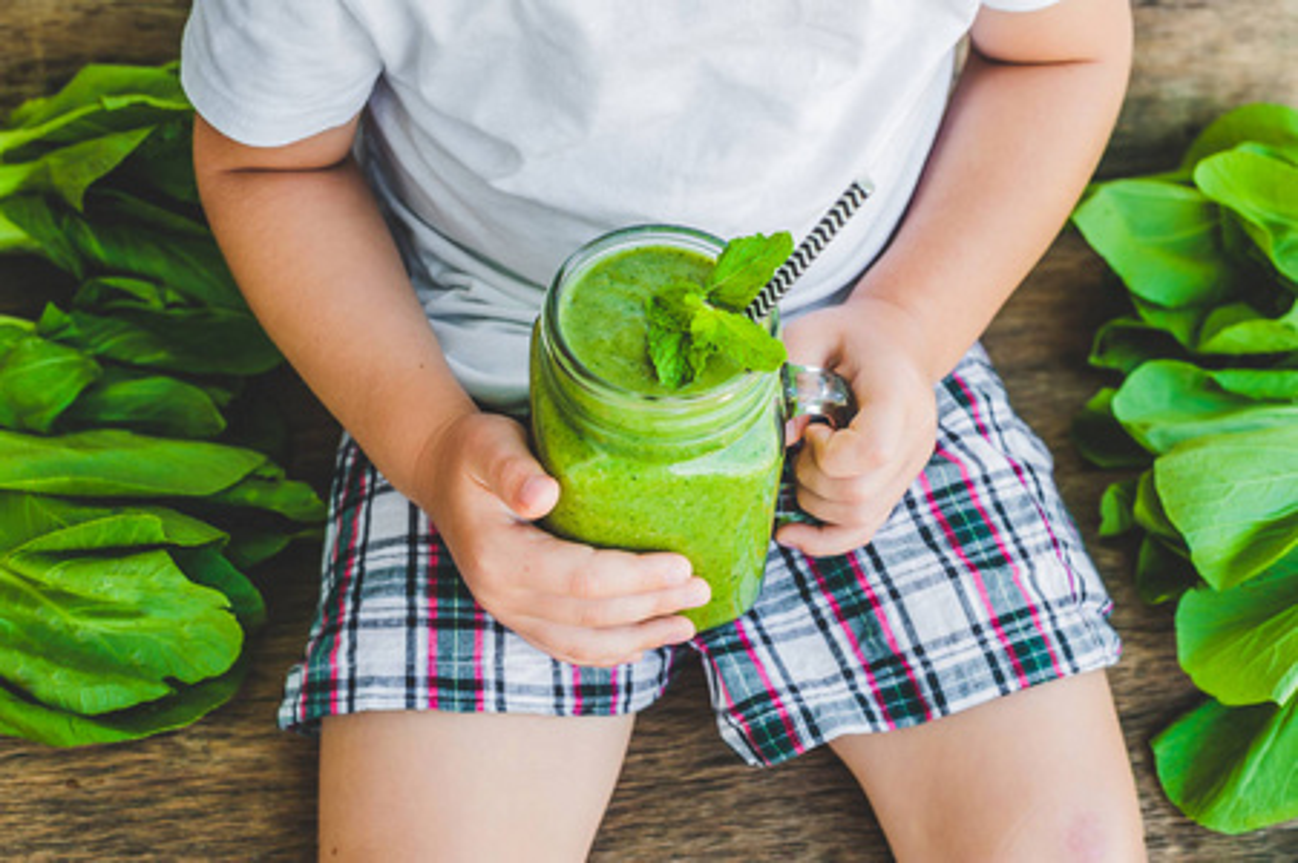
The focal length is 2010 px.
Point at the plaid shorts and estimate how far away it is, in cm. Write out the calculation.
Pixel: (787, 654)
Opposite edges: (309, 648), (1097, 579)
Apparent size = sqrt((1097 - 309)^2 + (648 - 579)^2) = 791 px
Actual size: about 28.9 cm
Depth = focal length * actual size / apparent size = 2010 * 28.9 / 791 = 73.4 cm
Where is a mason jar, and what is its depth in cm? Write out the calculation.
Pixel: (660, 438)
Opposite edges: (568, 260), (746, 608)
Apparent size = sqrt((746 - 568)^2 + (608 - 260)^2) = 391 px
Actual size: about 12.0 cm
Depth = focal length * actual size / apparent size = 2010 * 12.0 / 391 = 61.7 cm
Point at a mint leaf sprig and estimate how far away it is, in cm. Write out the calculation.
Pixel: (718, 314)
Opposite edges: (657, 375), (790, 237)
Apparent size = sqrt((790 - 657)^2 + (375 - 237)^2) = 192 px
Actual size: about 5.5 cm
Depth = focal length * actual size / apparent size = 2010 * 5.5 / 192 = 57.6 cm
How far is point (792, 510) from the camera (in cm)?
73.0
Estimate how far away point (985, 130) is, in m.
0.755
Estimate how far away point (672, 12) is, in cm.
66.4
